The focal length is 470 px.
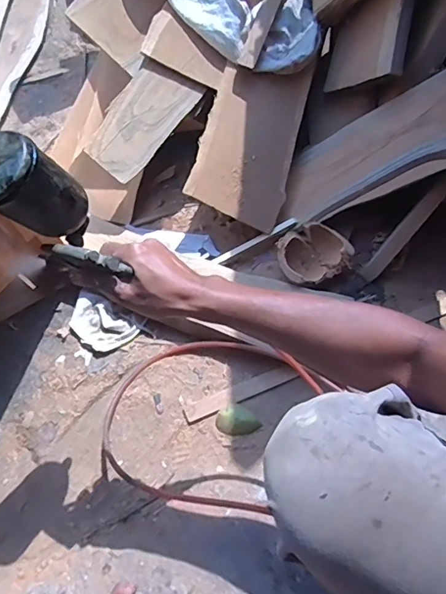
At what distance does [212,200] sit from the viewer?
883 mm

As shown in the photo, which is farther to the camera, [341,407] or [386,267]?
[386,267]

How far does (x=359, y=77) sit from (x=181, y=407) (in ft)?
2.235

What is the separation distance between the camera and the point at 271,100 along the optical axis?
0.912 metres

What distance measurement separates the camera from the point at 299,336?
49.7 centimetres

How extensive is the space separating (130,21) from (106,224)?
0.384 meters

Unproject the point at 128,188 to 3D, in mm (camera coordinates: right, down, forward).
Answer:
(-194, -228, 972)

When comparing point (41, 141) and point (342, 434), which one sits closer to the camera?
point (342, 434)

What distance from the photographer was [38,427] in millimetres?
826

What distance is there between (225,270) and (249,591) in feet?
1.607

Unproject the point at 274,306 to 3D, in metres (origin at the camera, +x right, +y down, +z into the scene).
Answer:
(0.054, 0.009, 0.503)

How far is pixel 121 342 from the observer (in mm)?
879

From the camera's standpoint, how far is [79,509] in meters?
0.767

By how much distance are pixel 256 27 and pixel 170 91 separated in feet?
0.691

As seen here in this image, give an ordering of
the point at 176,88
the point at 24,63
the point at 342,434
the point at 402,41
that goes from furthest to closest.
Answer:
the point at 24,63, the point at 176,88, the point at 402,41, the point at 342,434

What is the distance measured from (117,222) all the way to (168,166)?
0.188m

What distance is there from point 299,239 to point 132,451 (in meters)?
0.476

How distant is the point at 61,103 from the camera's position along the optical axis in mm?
1102

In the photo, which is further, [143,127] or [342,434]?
[143,127]

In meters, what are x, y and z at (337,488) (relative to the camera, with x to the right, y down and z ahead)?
(0.077, 0.128, 0.330)

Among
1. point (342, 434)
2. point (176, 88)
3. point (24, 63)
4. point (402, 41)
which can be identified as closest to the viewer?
point (342, 434)

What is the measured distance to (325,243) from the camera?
2.924 feet

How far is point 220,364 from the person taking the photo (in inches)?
33.60
